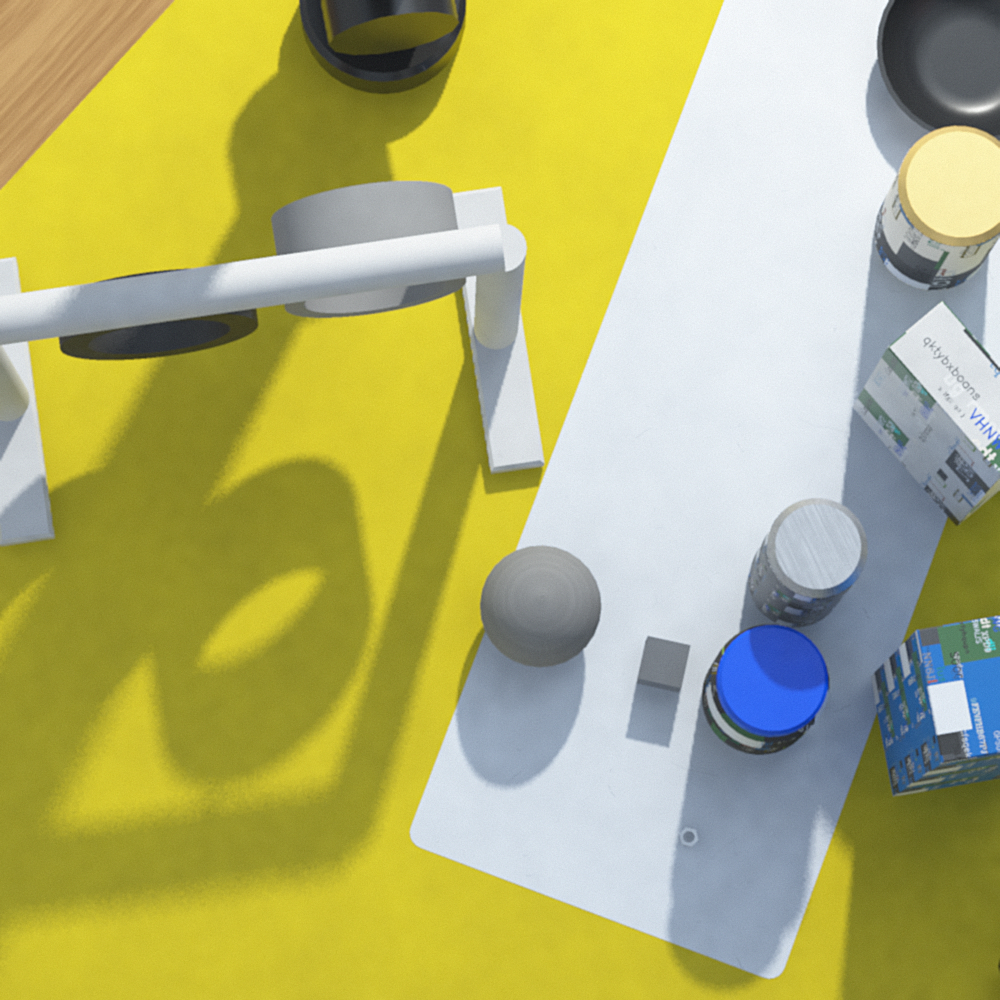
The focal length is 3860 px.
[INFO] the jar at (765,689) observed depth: 204 cm
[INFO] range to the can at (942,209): 206 cm
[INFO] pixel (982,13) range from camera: 220 cm
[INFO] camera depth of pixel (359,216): 198 cm
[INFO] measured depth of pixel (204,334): 208 cm
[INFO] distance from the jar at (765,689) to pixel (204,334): 36 cm
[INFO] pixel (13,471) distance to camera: 214 cm
